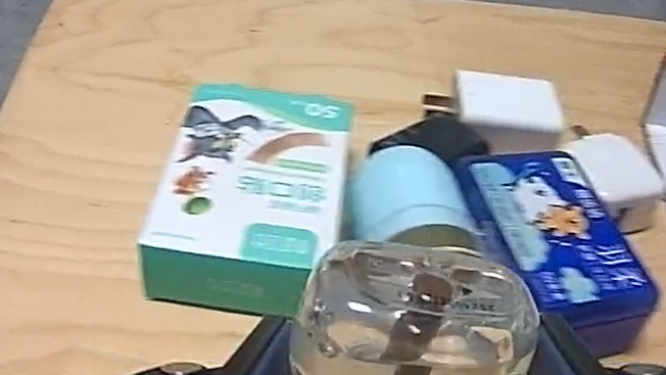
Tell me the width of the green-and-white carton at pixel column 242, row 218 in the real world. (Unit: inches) Close to 2.7 inches.
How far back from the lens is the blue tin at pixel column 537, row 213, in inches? Roughly 11.4 inches.
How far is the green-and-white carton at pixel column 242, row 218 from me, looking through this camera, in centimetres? Estimated at 26.2 centimetres.
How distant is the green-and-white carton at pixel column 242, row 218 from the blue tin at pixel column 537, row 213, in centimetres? Approximately 11.0 centimetres.
